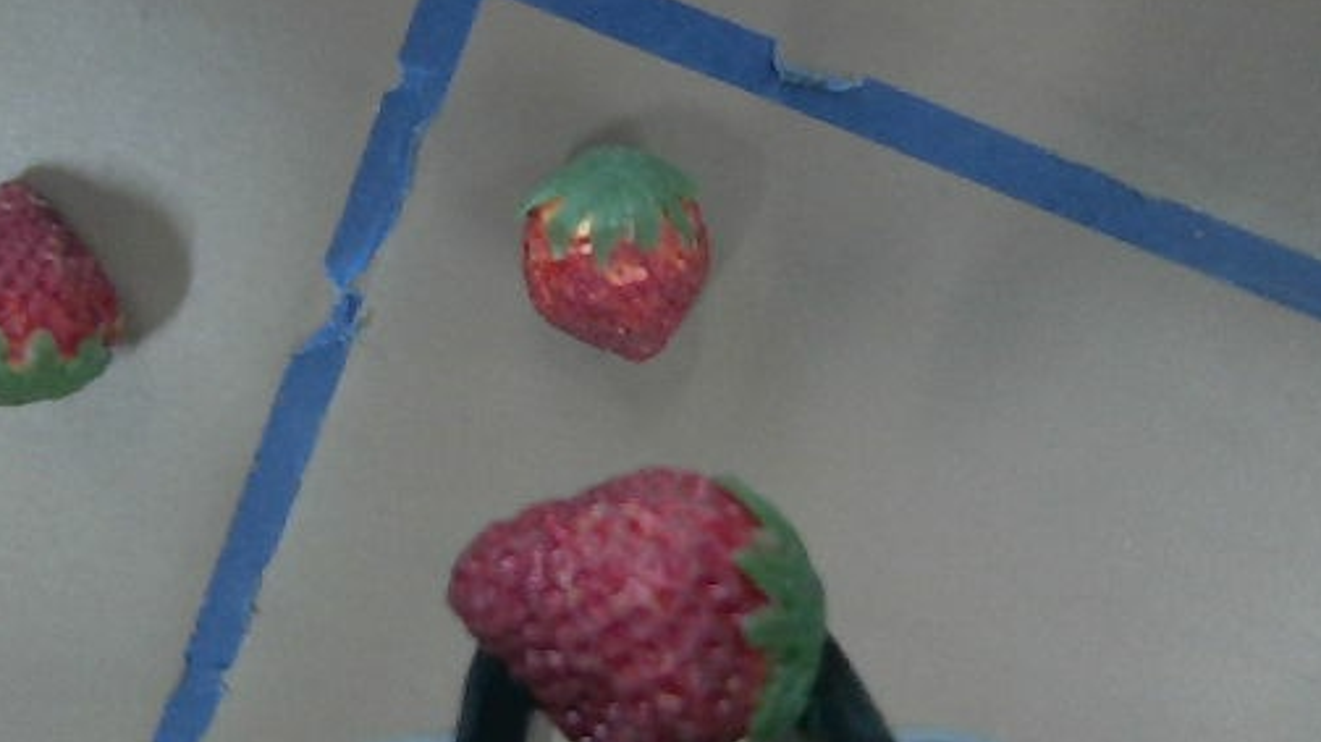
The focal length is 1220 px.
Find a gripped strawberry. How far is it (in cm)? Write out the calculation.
Position in the image: (651, 604)
Opposite edges: (510, 669), (811, 569)
Size in pixels = √((811 - 510)² + (669 - 569)²) = 317 px
Actual size ≈ 3.4 cm
Distance from the camera = focal length · actual size / size in pixels = 1220 · 3.4 / 317 = 13.1 cm
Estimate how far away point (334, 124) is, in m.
0.207
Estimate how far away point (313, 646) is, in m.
0.237
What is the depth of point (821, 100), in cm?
20.6
